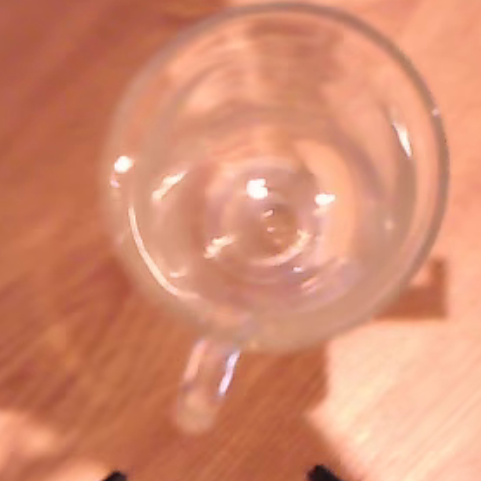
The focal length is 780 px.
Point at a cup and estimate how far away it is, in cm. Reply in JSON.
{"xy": [275, 164], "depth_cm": 25.4}
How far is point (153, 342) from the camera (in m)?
0.260
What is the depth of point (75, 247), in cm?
26.1
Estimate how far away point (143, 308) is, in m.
0.260
